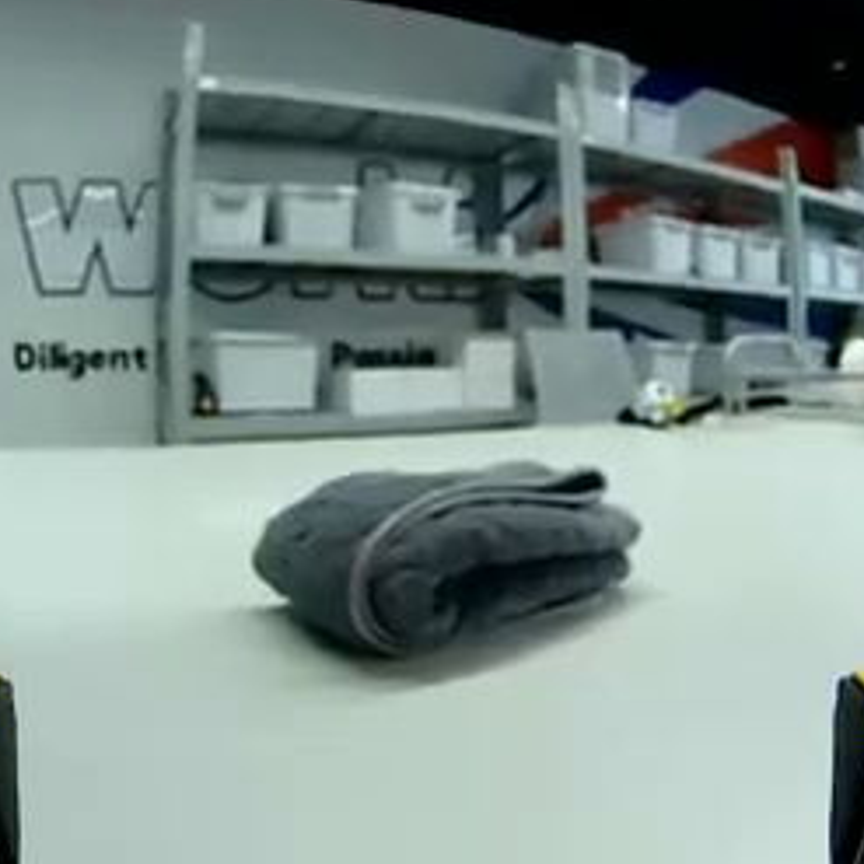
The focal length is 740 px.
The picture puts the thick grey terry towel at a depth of 30.4 cm.
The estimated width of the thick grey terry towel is 7.6 cm.
